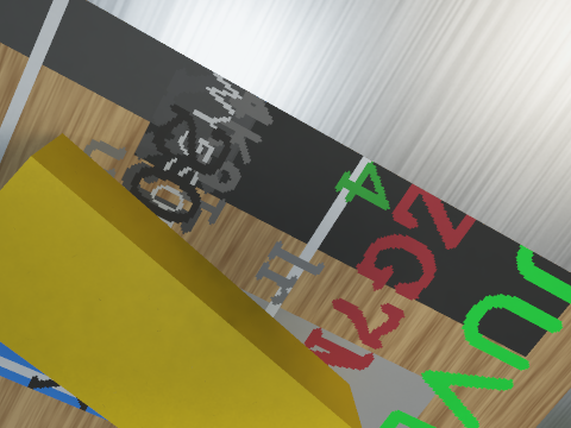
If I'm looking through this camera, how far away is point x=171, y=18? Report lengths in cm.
13.0
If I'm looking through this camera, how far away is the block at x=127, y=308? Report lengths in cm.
12.9
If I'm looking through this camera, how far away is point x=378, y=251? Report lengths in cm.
15.4
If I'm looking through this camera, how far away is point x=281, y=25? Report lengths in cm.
13.2
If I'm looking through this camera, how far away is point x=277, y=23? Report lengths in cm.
13.2
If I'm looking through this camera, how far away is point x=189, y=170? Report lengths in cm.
14.2
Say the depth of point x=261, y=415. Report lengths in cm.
14.2
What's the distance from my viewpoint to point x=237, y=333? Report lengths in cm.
13.3
